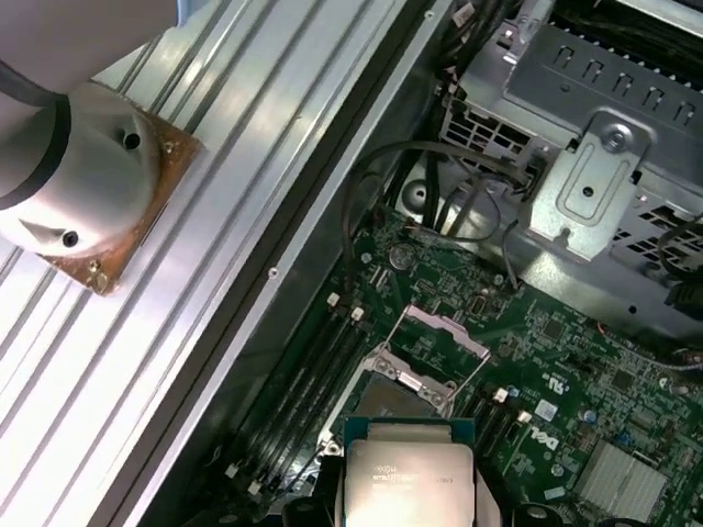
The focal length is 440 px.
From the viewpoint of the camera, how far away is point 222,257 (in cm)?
37.5

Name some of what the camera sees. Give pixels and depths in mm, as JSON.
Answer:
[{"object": "green board", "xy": [571, 373], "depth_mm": 315}, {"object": "socket", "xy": [390, 396], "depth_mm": 321}, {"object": "chip", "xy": [409, 478], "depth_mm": 147}]

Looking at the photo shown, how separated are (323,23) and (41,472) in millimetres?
459

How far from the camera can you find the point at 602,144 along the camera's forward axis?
9.96 inches

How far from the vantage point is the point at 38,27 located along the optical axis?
19.0cm

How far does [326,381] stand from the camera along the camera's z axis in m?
0.327

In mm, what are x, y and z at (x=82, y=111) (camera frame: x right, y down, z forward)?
(-192, -112, 309)

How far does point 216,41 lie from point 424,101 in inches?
8.27

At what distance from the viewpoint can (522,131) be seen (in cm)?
26.3

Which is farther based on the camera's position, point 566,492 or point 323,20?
point 323,20

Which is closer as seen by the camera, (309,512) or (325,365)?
(309,512)

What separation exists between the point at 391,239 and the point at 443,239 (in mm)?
40

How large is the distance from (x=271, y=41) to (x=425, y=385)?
0.330m

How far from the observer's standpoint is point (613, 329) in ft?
1.041

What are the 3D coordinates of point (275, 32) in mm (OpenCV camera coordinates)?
(-70, -216, 398)

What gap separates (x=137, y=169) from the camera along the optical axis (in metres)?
0.349

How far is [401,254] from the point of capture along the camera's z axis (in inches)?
13.06

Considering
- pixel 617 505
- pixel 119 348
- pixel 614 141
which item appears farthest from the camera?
pixel 119 348
